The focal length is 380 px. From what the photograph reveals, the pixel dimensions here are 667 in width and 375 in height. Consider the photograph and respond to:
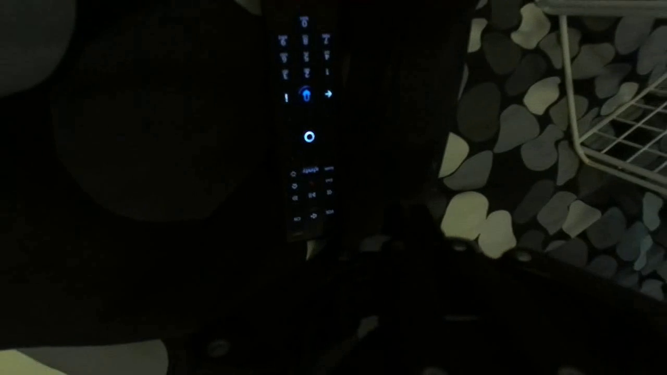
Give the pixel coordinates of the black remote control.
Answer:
(308,125)

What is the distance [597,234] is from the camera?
476 millimetres

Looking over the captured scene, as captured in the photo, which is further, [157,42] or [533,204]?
[533,204]

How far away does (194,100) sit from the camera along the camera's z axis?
17.5 cm

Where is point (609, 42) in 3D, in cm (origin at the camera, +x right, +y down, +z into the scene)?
(25.9, -13.8, 36.1)

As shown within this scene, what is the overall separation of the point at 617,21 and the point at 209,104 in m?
0.379

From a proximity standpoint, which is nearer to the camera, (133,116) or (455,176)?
(133,116)

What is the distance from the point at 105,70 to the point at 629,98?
0.482 meters

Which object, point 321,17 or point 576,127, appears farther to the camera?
point 576,127

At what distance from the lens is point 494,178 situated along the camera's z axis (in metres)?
0.386

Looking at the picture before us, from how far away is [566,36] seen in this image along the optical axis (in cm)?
34.5

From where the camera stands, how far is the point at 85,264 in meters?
0.177

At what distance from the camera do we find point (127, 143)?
0.541 feet

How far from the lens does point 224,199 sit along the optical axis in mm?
202

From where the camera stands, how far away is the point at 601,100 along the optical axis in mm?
397

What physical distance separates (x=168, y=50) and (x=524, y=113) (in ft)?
1.074

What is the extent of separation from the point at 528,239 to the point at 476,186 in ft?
0.362

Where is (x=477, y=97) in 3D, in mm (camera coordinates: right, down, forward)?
(126, -81, 340)
